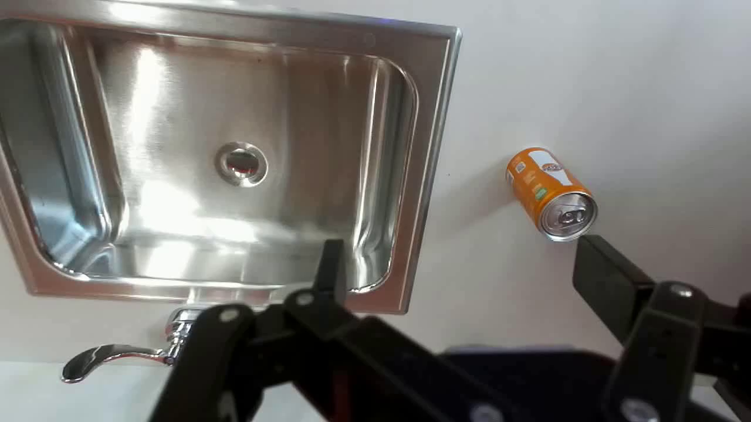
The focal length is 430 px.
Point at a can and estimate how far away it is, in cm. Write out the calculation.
Location: (556, 200)
Edges: (528, 214), (571, 173)
Size in the image = sqrt((571 - 528)^2 + (214 - 173)^2) = 59 px
True size: about 5.5 cm
Depth = focal length * true size / size in the image = 430 * 5.5 / 59 = 40.1 cm
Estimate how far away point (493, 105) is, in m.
0.444
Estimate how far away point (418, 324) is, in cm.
60.1
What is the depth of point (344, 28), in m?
0.400
